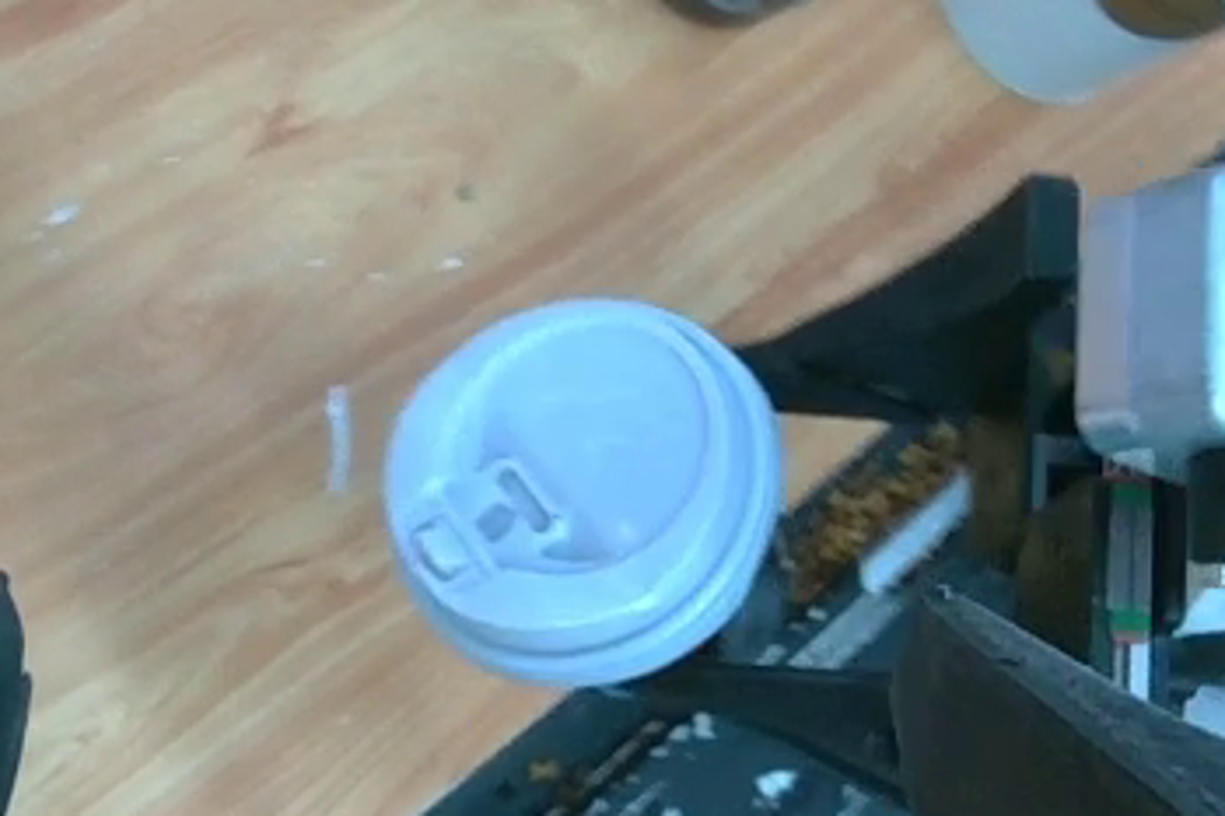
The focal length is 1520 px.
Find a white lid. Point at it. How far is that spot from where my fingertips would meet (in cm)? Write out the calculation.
Where the fingertips would meet: pixel (457, 612), depth ≈ 14.9 cm
White lid: pixel (582, 464), depth ≈ 33.2 cm
Ahead = object depth - fingertip depth = 33.2 - 14.9 = 18.3 cm
Right of the fingertips ≈ 2.6 cm
Down from the fingertips ≈ -1.1 cm
Distance = sqrt(ahead^2 + right^2 + down^2) = sqrt(18.3^2 + 2.6^2 + (-1.1)^2) = 18.5 cm
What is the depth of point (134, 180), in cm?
45.8
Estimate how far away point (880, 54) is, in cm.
58.8
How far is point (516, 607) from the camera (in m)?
0.319
